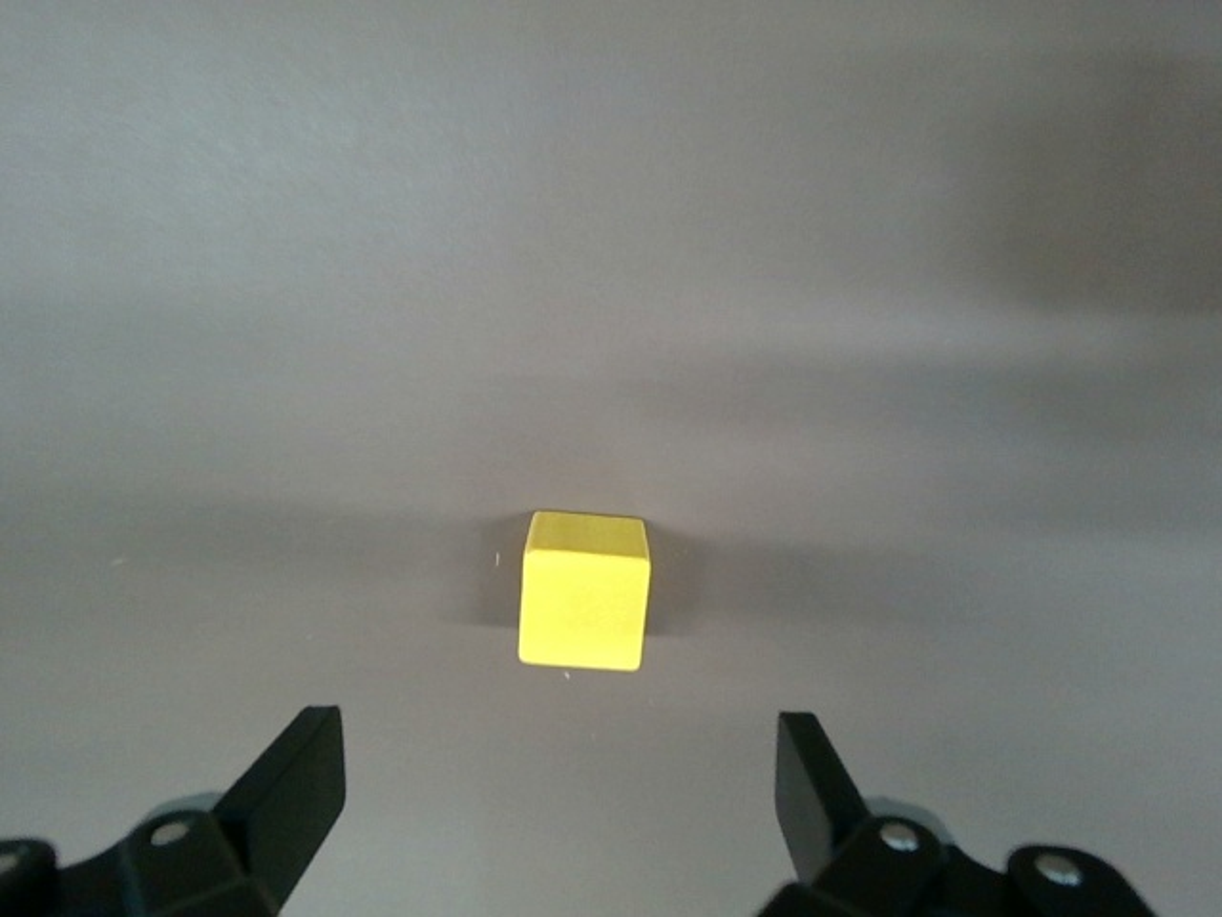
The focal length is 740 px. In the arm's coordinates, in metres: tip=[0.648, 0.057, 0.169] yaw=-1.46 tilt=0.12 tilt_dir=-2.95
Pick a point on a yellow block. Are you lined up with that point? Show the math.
Yellow block: at (583, 562)
Spot straight below the gripper: (582, 525)
Offset right in the image ≈ 0.000 m
Offset up in the image ≈ -0.008 m
Image right, in the arm's axes = (cos(yaw), sin(yaw)) = (cos(-1.46), sin(-1.46)) = (0.111, -0.994)
Image up, in the arm's axes = (-sin(yaw), cos(yaw)) = (0.994, 0.111)
Move = offset right * image right + offset up * image up = 0.000 * (0.111, -0.994) + (-0.008) * (0.994, 0.111) = (-0.008, -0.001) m
Target = tip + move = (0.648, 0.057) + (-0.008, -0.001) = (0.640, 0.056) m
Distance to move = sqrt((-0.008)^2 + (-0.001)^2) = 0.008 m
Lined up (within 0.02 m)? 0.008 < 0.02, so yes
